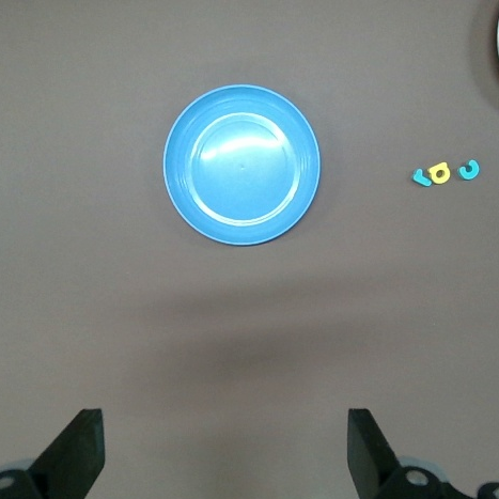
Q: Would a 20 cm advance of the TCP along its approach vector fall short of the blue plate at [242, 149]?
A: Yes
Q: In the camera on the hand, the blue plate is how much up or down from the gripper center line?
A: 17.4 cm up
